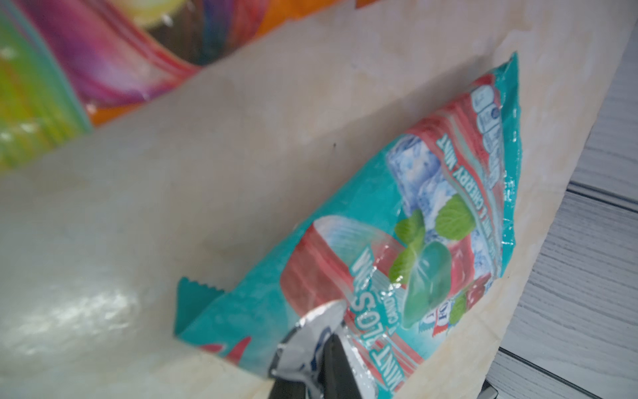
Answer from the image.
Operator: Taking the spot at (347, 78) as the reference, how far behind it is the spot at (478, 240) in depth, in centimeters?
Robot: 3.2 cm.
